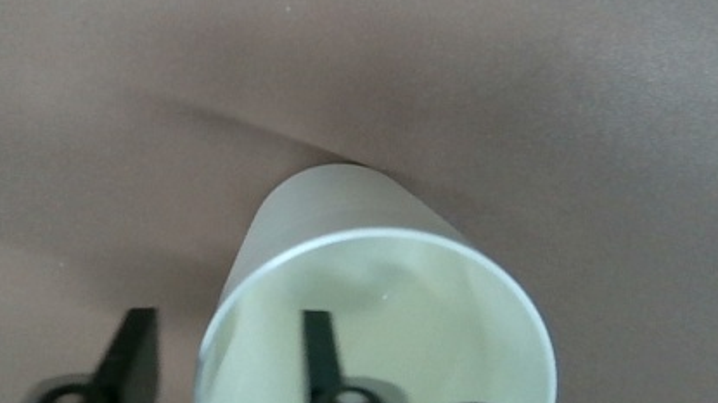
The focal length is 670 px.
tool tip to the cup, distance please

2.7 inches

